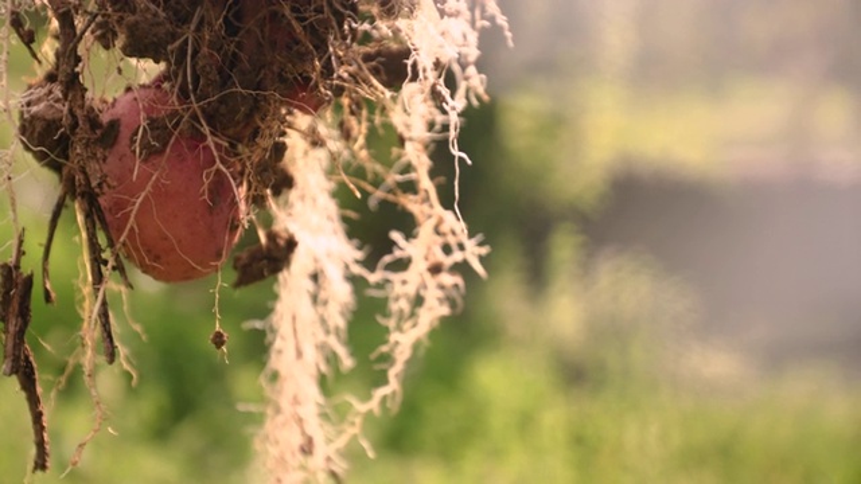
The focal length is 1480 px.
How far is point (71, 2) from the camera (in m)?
0.454
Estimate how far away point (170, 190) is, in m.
0.465
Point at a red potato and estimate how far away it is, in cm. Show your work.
Location: (166, 195)
Edges: (124, 94), (199, 276)
Size in pixels = √((199 − 124)² + (276 − 94)²) = 197 px
Physical size ≈ 6.2 cm
Distance from the camera = focal length × physical size ÷ size in pixels = 1480 × 6.2 ÷ 197 = 46.6 cm
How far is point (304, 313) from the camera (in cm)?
58.6
